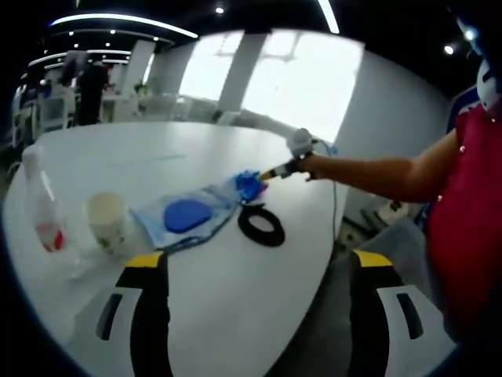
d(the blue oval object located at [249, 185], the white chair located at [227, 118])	49.7 inches.
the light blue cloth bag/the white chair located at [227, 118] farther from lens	The white chair.
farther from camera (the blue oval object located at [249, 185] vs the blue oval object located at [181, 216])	The blue oval object located at [249, 185].
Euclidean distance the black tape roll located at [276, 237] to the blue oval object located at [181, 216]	7.7 inches.
